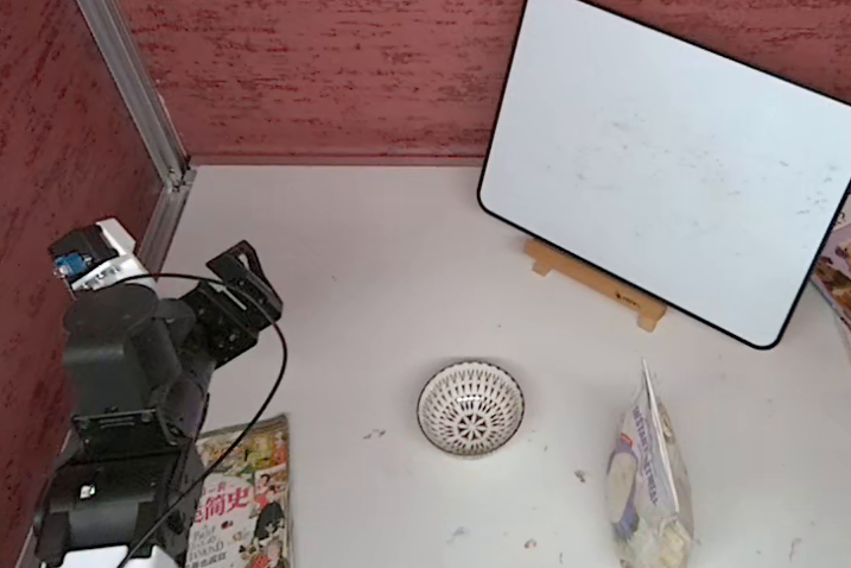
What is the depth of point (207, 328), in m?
0.652
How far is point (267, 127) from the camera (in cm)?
122.4
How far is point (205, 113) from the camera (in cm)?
120.2
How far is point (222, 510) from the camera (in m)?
0.901
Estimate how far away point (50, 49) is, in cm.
97.8
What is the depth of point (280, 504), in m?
0.901
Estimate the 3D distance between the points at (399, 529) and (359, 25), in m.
0.611
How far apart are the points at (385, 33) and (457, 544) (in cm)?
62.7
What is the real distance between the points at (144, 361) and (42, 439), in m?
0.544
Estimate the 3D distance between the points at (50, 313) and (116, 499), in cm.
56.7
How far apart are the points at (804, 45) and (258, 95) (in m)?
0.736
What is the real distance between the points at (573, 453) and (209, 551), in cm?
39.0
